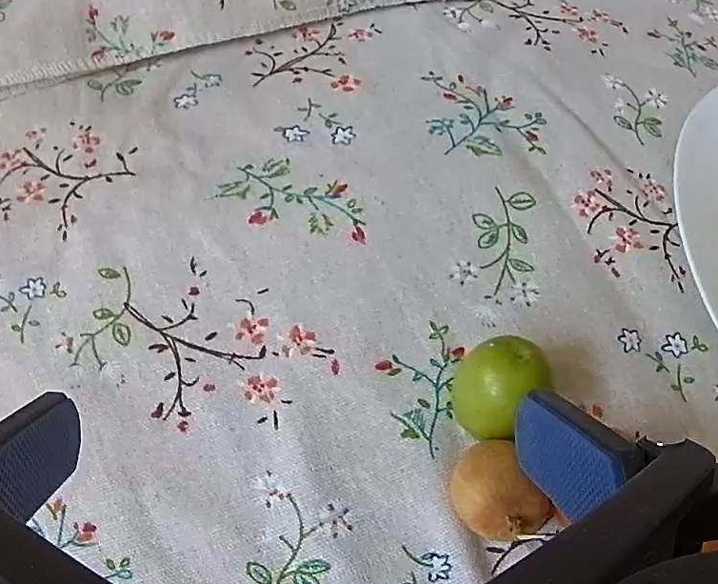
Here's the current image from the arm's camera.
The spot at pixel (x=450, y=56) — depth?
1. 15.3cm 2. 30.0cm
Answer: 2.
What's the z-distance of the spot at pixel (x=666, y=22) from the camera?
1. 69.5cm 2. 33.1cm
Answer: 2.
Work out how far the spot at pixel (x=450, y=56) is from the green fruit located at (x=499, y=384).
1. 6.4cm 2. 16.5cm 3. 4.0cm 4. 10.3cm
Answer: 2.
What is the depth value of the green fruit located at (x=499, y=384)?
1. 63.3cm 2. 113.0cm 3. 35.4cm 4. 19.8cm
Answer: 4.
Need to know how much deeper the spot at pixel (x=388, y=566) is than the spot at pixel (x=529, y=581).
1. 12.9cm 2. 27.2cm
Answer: 1.
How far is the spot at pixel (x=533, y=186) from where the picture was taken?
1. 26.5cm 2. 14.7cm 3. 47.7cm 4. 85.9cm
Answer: 1.
